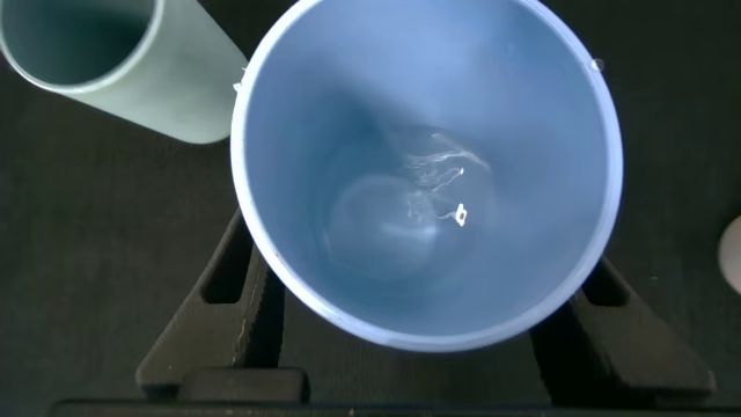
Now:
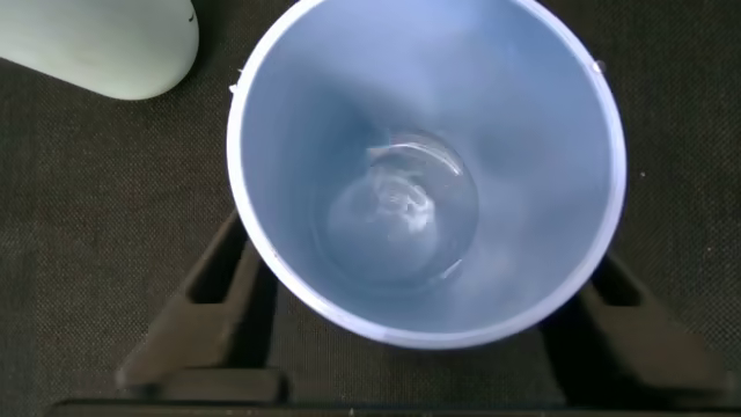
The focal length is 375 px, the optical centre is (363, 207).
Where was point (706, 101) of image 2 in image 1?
[657, 161]
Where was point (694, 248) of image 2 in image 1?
[647, 277]
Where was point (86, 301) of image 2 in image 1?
[150, 305]
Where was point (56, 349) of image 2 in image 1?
[123, 344]
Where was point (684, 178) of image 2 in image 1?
[640, 221]
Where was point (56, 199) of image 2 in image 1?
[129, 220]
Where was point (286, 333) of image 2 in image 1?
[316, 336]
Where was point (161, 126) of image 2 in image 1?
[220, 164]
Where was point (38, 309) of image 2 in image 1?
[110, 311]
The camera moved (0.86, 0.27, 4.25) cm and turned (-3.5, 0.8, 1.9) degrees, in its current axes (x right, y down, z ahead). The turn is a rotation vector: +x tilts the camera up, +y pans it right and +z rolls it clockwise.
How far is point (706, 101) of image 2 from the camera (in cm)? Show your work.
In image 1: (657, 161)
Lens distortion: small
Without the rotation = (657, 161) rotated by (3.5, -0.8, -1.9) degrees = (650, 128)
Disparity in x = 650 - 706 = -56 px
Pixels from centre = 650 - 363 = 287 px
Depth = (focal length * move right - pixels from centre * move ahead) / disparity = (375 * 0.86 - 287 * 4.25) / (-56) = (322.5 - 1219.75) / (-56) = -897.25 / (-56) = 16.0 cm
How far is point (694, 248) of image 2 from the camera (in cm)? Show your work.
In image 1: (647, 277)
Lens distortion: small
Without the rotation = (647, 277) rotated by (3.5, -0.8, -1.9) degrees = (638, 244)
Disparity in x = 638 - 694 = -56 px
Pixels from centre = 638 - 363 = 275 px
Depth = (focal length * move right - pixels from centre * move ahead) / disparity = (375 * 0.86 - 275 * 4.25) / (-56) = (322.5 - 1168.75) / (-56) = -846.25 / (-56) = 15.1 cm
